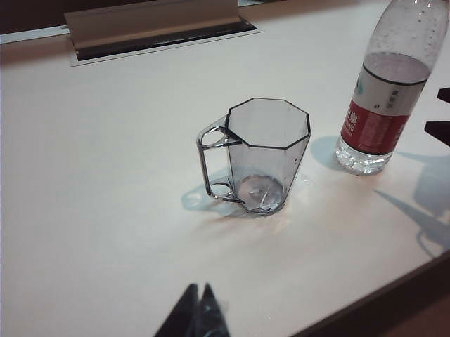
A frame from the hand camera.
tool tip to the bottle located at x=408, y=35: 293 mm
